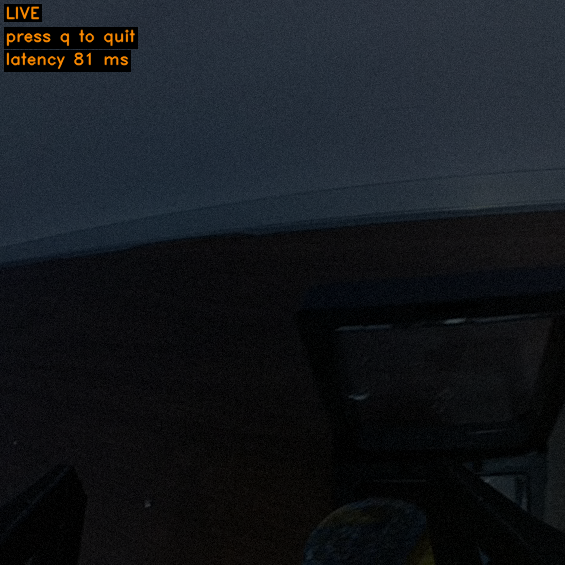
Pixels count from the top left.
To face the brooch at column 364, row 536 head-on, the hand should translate 3.2 centimetres right and 2.5 centimetres down.
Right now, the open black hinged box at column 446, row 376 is 5.5 centimetres from the gripper tips.
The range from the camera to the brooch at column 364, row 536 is 10.1 centimetres.
